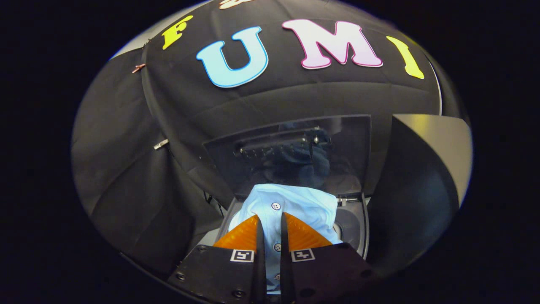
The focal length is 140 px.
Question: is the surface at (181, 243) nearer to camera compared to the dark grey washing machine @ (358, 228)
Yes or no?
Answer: no

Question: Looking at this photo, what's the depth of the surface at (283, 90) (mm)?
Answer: 454mm

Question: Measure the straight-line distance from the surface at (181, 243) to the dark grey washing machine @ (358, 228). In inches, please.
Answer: 51.0in

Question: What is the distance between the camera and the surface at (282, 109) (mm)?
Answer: 505mm

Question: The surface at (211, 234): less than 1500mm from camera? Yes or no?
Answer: yes

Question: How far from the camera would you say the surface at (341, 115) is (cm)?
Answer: 19.0cm

